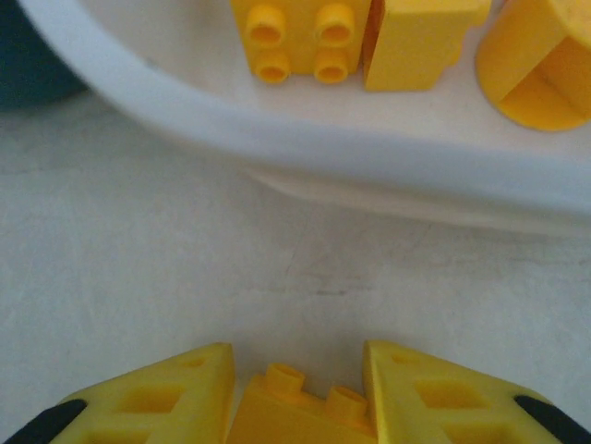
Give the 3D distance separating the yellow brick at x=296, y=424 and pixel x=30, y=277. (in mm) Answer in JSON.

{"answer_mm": 86}

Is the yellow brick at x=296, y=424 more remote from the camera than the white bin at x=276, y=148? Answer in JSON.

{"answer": true}

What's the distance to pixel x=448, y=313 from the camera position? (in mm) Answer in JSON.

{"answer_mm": 96}

